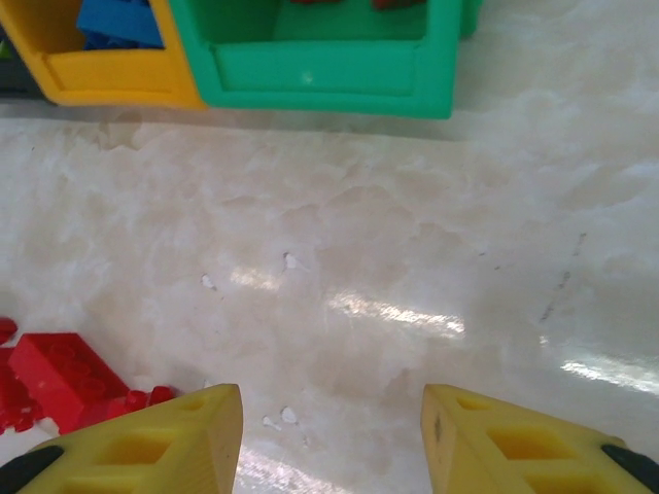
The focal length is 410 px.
Input: Which side of the frame should the arm head for if it wants to avoid the red lego at (63, 373): left or right?
Output: right
Input: Measuring the gap starting at the red lego at (63, 373) and ending at the gripper, which direction would the ruler point, from the camera's view, right or left?
Output: right
